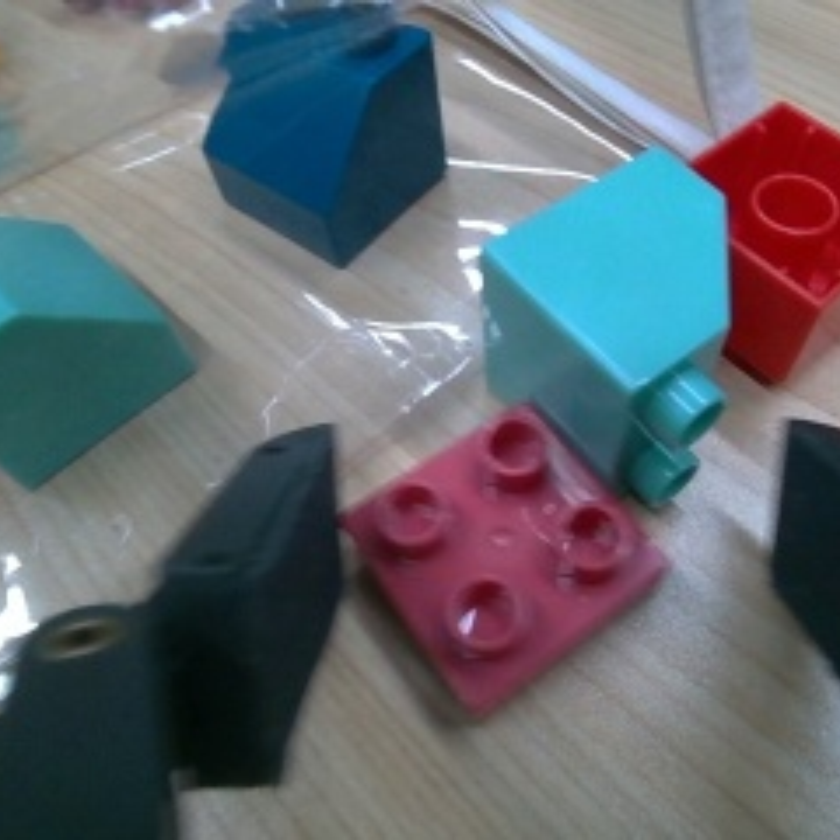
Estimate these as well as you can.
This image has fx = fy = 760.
A horizontal scan of the image sees the light turquoise sloped brick at (610,316) before the red brick at (820,239). At which edge, left or right, does the scan finish? Right.
If the image is turned a quarter turn counterclockwise, does the red brick at (820,239) end up higher or lower than the light turquoise sloped brick at (610,316)? Higher.
